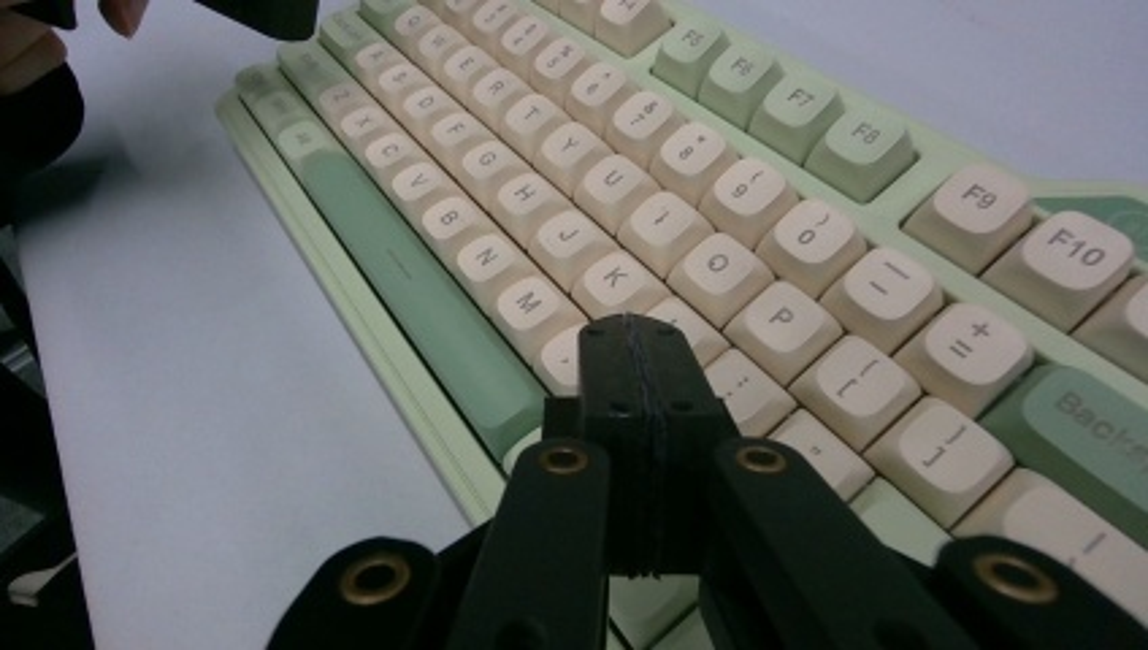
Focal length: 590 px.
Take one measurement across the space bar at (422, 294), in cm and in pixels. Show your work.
Actual size ~ 1.7 cm
Opposite edges: (392, 316), (447, 277)
Apparent size = sqrt((447 - 392)**2 + (316 - 277)**2) = 67 px
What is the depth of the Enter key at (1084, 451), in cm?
9.7
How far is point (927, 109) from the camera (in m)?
0.18
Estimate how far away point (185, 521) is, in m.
0.16
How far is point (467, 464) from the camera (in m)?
0.13
